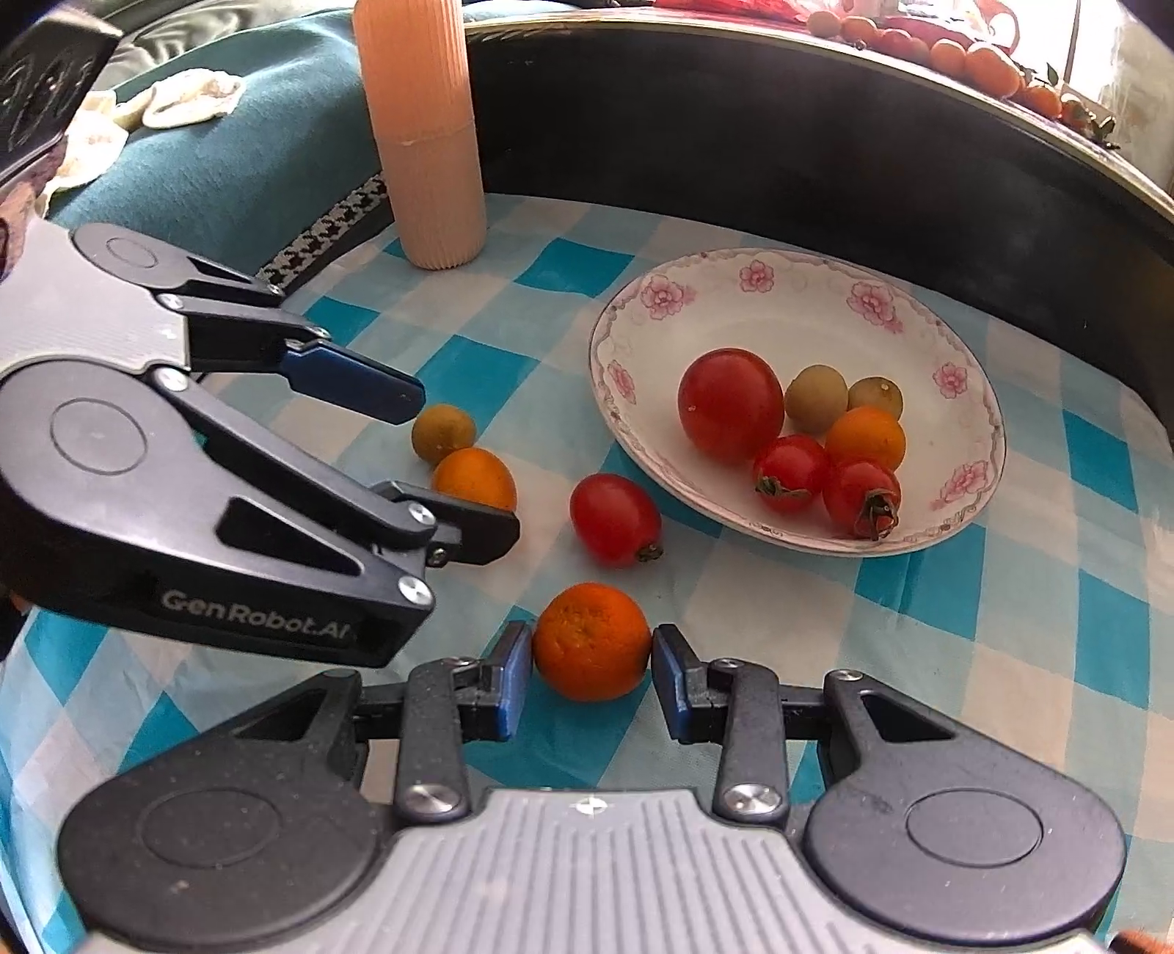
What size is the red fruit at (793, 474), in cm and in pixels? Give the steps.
Actual span ≈ 2.5 cm
Opposite edges: (766, 447), (816, 497)
Span in the image = √((816 − 766)² + (497 − 447)²) = 71 px
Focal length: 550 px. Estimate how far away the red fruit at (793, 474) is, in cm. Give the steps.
Depth = focal length × actual span ÷ span in the image = 550 × 2.5 ÷ 71 = 19.4 cm
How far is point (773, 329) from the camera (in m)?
0.257
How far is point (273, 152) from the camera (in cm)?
23.9
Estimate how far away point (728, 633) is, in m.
0.183
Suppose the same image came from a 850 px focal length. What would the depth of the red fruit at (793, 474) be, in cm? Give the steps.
Depth = focal length × actual span ÷ span in the image = 850 × 2.5 ÷ 71 = 29.9 cm
